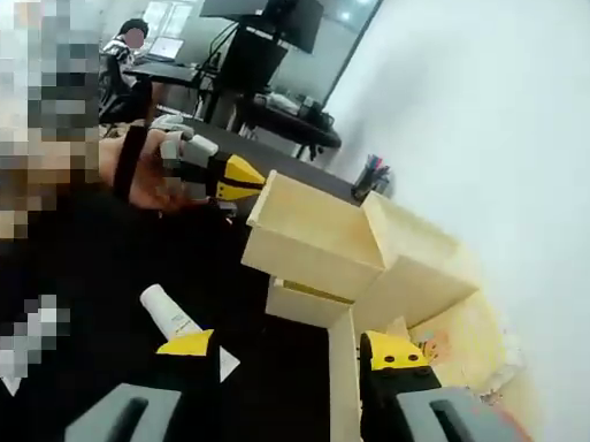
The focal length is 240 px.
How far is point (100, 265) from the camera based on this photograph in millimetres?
210

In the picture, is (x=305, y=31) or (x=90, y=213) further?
(x=305, y=31)

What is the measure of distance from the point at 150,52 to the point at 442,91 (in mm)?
2500

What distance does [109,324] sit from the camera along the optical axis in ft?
0.560

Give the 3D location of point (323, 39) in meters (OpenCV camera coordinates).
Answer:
(0.298, -1.847, 1.980)

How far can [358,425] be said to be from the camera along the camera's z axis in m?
0.150

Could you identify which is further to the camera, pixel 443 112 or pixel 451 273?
pixel 443 112

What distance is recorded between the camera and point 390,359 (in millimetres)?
84

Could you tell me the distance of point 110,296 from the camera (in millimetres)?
193

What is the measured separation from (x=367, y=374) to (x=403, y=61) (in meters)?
1.270

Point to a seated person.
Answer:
(132, 44)

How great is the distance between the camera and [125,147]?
211 millimetres

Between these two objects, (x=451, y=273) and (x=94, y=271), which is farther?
(x=451, y=273)

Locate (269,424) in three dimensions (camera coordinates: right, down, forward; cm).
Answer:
(-2.3, 18.9, 16.8)

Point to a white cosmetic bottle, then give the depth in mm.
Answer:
(169, 314), 198 mm

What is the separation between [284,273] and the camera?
242mm

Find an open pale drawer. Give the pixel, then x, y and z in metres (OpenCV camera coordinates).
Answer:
(307, 234), at (0.012, 0.013, 0.233)

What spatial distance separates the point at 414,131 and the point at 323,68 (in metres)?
1.948

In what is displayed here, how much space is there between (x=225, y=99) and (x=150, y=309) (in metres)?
1.168

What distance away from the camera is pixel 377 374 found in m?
0.074
